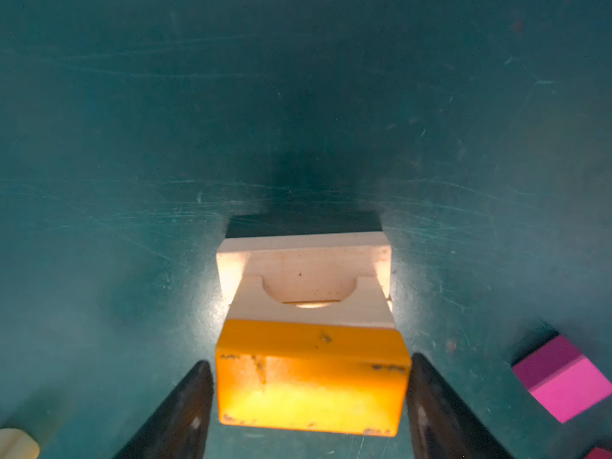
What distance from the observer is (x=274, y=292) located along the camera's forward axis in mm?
125

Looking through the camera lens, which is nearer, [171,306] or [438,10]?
[438,10]

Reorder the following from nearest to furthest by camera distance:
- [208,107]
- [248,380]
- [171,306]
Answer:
[248,380]
[208,107]
[171,306]

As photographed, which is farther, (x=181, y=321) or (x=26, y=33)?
(x=181, y=321)

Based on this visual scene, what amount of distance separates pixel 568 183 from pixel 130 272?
0.672 ft

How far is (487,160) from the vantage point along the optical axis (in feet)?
0.395

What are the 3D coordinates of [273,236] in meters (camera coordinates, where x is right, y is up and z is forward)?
(-0.015, -0.003, 0.132)

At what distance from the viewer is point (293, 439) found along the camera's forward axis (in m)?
0.184

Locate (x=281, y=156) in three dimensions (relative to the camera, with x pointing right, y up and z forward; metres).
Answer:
(-0.011, 0.029, 0.121)

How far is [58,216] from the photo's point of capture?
0.434 feet

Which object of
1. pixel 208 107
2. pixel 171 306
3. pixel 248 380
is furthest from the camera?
pixel 171 306

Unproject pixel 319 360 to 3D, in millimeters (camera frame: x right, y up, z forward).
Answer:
(4, -34, 83)

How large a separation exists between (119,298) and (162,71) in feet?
0.350

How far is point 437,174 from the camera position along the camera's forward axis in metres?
0.123

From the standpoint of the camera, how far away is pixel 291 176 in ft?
0.405

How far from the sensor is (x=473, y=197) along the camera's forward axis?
126mm

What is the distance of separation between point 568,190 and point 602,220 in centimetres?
2.3

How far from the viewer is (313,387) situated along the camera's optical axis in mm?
86

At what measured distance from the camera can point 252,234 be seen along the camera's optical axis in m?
0.134

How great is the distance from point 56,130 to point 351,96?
0.125m

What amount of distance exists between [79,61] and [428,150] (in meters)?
0.145

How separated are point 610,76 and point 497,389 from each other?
150 mm

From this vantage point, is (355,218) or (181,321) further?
(181,321)
